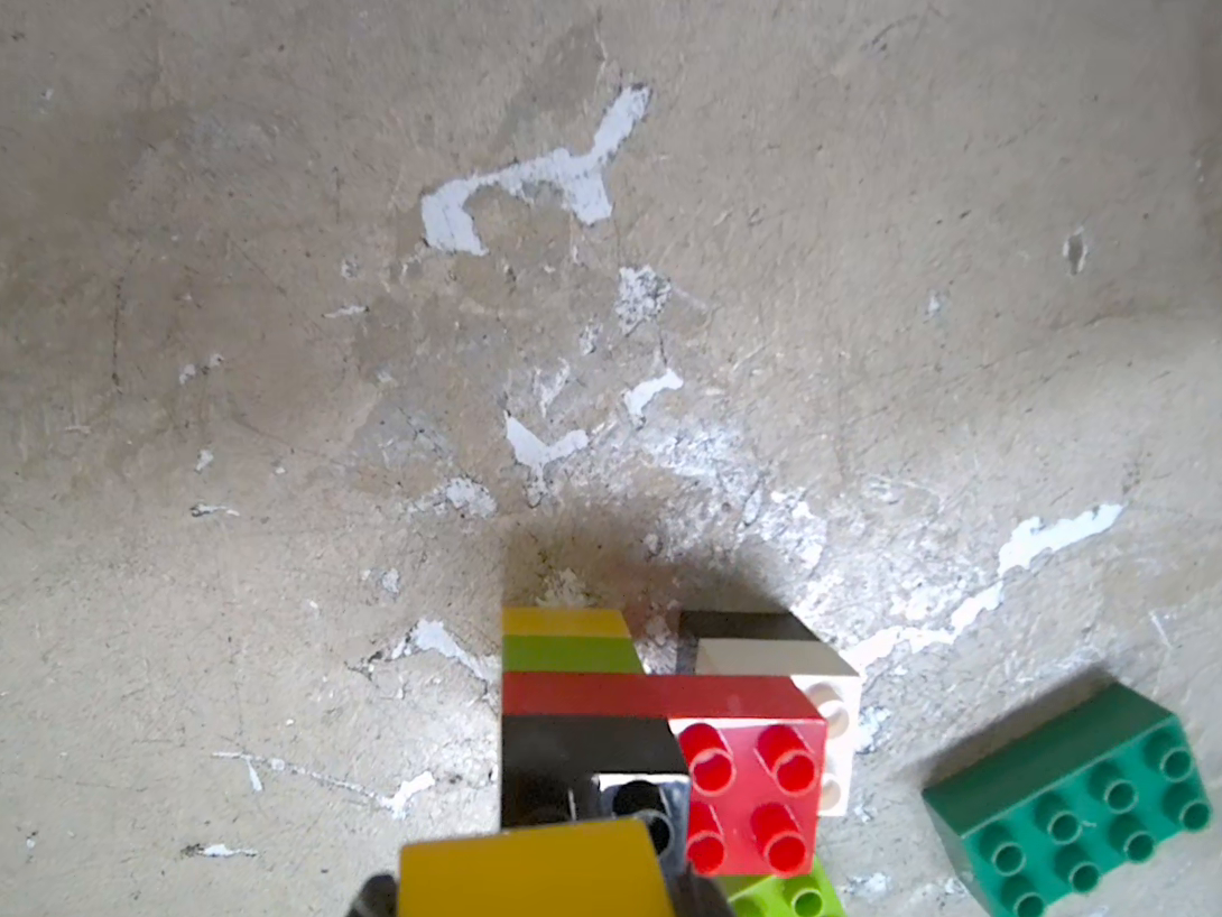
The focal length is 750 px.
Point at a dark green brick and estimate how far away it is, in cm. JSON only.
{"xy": [1067, 807], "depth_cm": 19.4}
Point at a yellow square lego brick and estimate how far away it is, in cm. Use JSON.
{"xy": [522, 621], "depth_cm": 18.7}
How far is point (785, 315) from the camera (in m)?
0.189
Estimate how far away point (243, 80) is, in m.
0.172
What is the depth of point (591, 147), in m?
0.179
